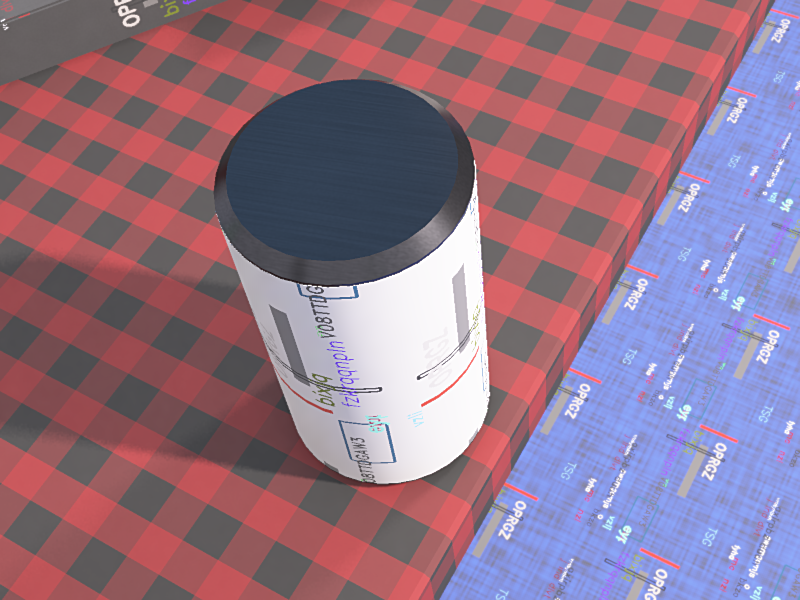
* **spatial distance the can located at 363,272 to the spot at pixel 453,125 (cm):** 4.8
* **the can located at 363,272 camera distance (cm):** 26.9
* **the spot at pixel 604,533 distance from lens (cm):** 116.9
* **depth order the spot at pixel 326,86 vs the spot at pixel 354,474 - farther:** spot at pixel 354,474
